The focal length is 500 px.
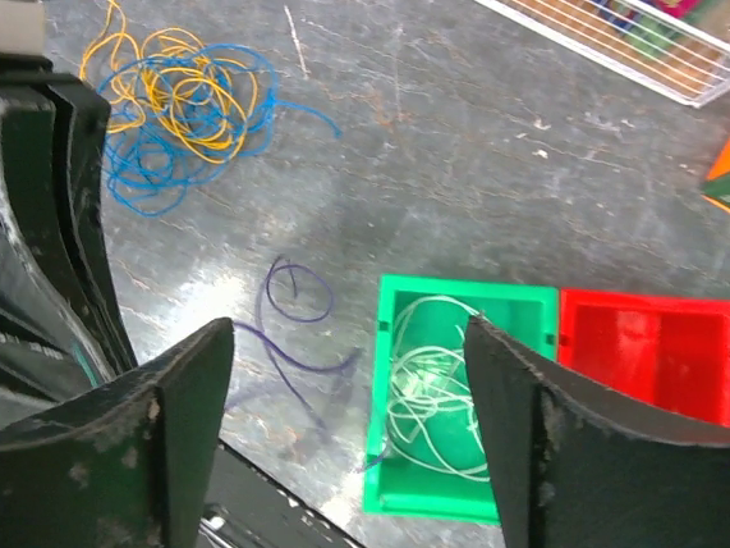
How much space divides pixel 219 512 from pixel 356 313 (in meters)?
0.200

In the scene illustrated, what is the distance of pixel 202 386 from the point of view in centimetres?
12.0

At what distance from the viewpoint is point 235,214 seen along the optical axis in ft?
1.384

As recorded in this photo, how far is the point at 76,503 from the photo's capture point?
65 mm

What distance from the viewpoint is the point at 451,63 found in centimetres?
42.5

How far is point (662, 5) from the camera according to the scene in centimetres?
34.0

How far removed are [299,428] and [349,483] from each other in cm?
6.1

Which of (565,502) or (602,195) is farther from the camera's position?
(602,195)

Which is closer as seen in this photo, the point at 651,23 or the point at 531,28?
the point at 651,23

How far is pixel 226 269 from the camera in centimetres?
42.0

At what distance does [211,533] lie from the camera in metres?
0.405

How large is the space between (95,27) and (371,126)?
262 millimetres

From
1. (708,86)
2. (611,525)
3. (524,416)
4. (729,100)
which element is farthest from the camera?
(729,100)

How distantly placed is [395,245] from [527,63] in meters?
0.192

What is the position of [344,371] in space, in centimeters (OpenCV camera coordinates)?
(-1.7, 8.1, 41.4)

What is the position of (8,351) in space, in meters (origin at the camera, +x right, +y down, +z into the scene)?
(-0.123, 0.027, 0.168)

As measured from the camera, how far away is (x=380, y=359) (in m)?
0.335

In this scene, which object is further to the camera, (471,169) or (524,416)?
(471,169)

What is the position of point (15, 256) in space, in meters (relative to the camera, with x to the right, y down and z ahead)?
(-0.111, -0.006, 0.155)

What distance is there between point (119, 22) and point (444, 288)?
369mm

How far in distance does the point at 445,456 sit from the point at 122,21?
465mm

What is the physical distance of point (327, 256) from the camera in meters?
0.419

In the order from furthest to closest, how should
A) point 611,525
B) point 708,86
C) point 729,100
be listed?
point 729,100 > point 708,86 > point 611,525
